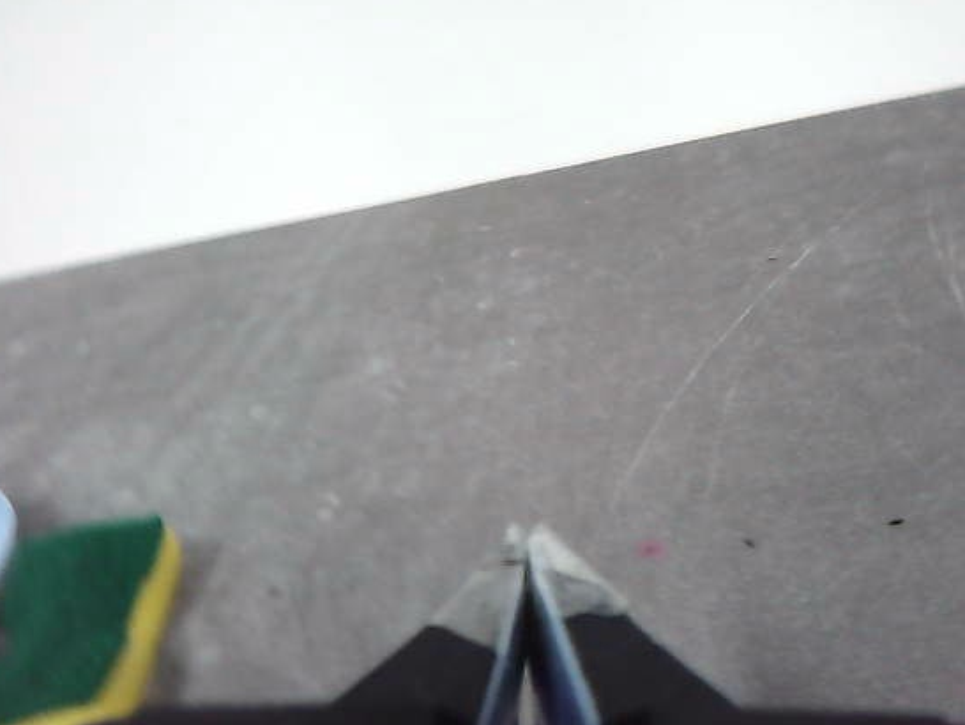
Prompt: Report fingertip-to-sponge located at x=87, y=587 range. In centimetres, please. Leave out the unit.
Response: 25.4

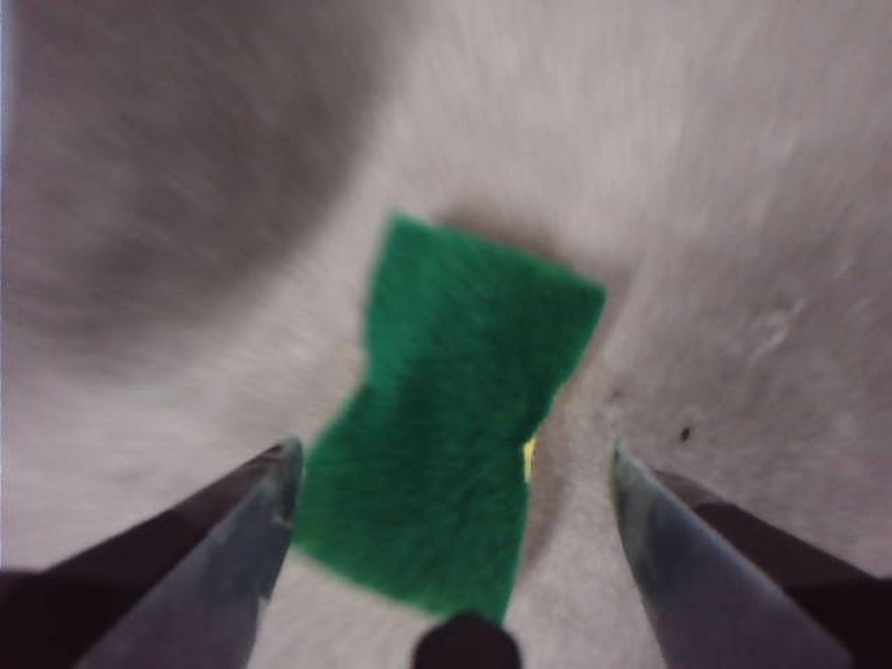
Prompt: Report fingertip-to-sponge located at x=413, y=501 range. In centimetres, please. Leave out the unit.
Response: 4.4

